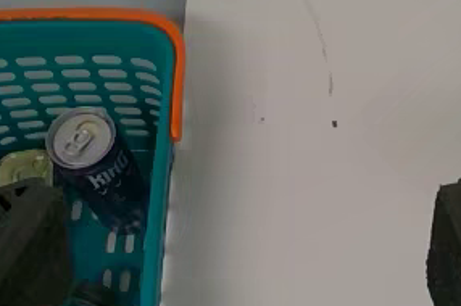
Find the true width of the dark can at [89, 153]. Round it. 5 centimeters.
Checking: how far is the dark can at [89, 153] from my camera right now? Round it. 49 centimeters.
